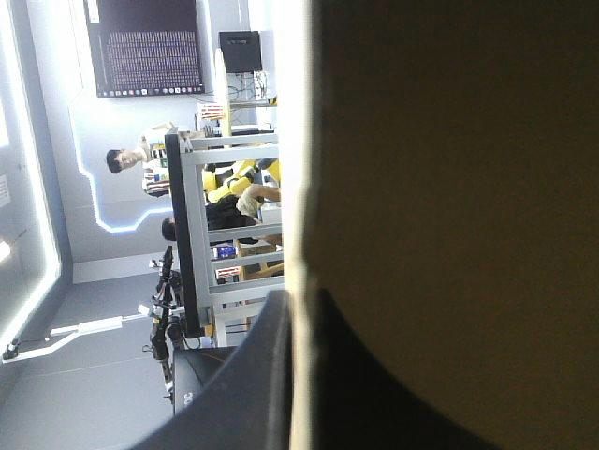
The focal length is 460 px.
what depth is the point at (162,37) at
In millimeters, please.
5380
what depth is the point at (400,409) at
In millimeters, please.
67
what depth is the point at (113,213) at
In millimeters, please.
5685
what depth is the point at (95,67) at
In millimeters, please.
5296
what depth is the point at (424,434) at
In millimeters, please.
60
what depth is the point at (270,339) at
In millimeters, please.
91
